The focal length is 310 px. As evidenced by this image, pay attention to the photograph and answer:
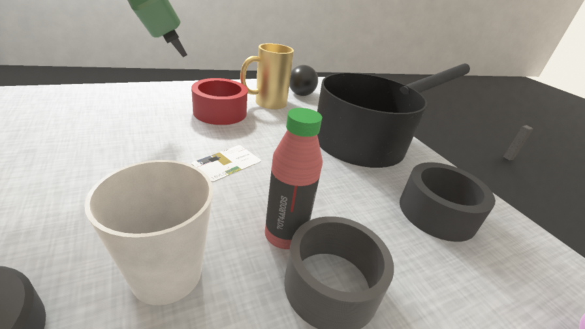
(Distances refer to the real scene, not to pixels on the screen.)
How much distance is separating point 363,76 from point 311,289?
16.99 inches

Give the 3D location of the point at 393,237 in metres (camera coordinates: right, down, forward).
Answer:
(0.119, 0.087, 0.362)

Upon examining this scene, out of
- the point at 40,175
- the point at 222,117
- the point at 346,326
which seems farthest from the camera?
the point at 222,117

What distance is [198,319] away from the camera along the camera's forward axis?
10.08 inches

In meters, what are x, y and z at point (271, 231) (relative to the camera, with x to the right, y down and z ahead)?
(-0.022, 0.071, 0.323)

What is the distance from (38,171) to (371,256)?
408 millimetres

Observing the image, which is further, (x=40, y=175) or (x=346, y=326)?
(x=40, y=175)

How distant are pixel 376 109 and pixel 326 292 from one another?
16.94 inches

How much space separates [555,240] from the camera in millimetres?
395

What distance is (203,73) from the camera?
268.7 centimetres

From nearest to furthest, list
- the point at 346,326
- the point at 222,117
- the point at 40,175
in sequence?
1. the point at 346,326
2. the point at 40,175
3. the point at 222,117

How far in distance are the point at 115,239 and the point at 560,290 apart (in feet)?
1.420

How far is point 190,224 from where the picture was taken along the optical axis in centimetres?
21.3

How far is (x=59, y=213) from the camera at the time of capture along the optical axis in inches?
12.96

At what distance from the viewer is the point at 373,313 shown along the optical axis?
263mm

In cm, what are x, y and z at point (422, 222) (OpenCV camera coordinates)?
(15.9, 7.1, 37.3)

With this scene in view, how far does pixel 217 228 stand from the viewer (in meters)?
0.340

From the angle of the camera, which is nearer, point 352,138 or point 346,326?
point 346,326

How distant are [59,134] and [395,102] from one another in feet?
1.800

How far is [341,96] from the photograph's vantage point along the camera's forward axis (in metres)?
0.578

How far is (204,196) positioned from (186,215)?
43 millimetres

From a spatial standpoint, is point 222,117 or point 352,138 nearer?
point 352,138

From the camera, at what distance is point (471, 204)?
401 mm
